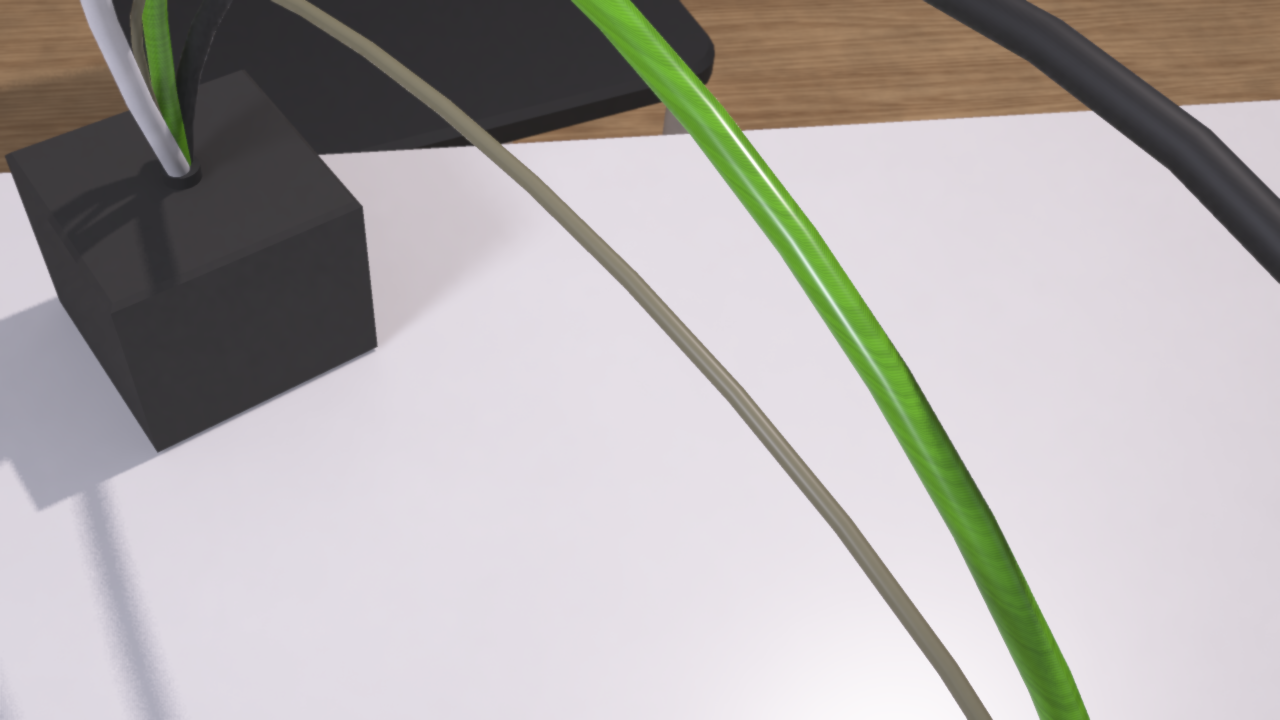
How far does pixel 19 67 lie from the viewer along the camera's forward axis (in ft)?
5.446

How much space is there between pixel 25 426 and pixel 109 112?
1.268 metres

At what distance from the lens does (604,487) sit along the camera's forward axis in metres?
0.480

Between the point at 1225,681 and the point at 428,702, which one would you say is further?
the point at 1225,681

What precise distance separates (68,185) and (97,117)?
1.283 metres

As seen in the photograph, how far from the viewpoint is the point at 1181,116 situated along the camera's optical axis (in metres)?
0.184

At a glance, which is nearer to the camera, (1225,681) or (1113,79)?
(1113,79)

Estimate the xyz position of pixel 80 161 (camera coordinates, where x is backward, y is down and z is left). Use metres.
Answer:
(-0.452, -0.068, 0.192)

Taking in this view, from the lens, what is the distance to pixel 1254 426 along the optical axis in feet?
1.721

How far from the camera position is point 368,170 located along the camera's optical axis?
575mm

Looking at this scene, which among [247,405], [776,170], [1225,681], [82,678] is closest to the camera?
[82,678]

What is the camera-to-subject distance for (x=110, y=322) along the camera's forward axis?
422mm

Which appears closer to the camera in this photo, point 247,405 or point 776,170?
point 247,405

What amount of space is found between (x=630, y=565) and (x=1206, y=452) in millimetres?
234

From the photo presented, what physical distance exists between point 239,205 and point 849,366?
240mm

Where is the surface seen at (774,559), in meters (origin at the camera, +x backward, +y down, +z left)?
(-0.466, 0.071, -0.048)

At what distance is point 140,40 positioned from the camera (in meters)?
0.391

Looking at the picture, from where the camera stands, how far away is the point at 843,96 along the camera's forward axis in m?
1.763

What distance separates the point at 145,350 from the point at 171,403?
1.21 inches

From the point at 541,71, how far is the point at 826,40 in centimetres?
91.6

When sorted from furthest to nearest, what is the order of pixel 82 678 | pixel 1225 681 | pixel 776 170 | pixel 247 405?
pixel 776 170 → pixel 247 405 → pixel 1225 681 → pixel 82 678

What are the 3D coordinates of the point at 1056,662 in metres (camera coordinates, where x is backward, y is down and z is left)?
(-0.207, 0.048, -0.066)

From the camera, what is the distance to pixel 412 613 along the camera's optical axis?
441mm
